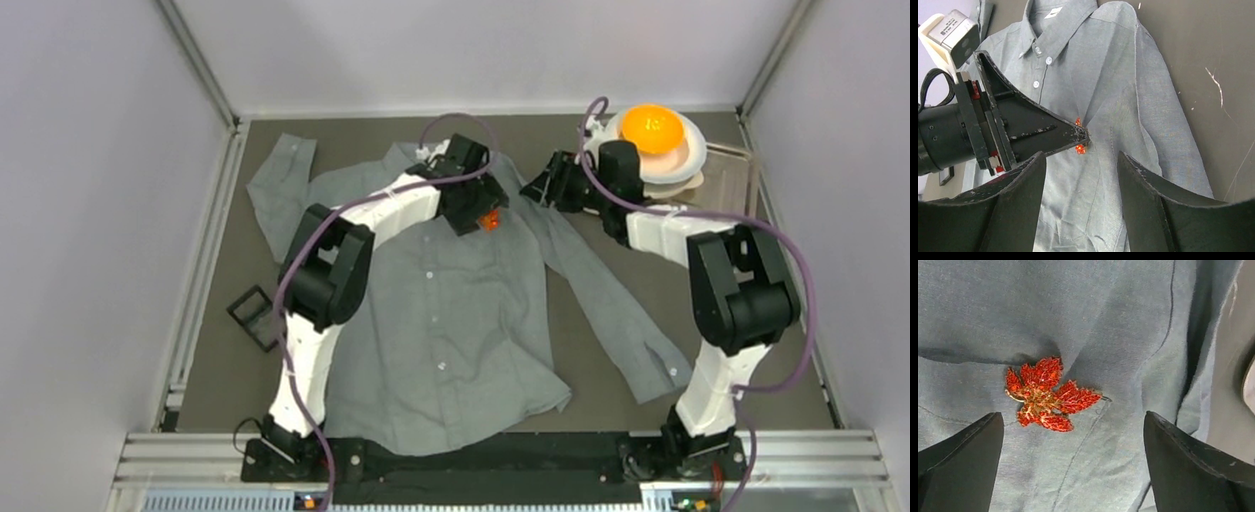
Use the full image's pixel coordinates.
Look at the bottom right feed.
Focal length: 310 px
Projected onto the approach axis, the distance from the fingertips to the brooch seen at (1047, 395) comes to 1.2 cm.
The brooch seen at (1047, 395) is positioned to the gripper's left.
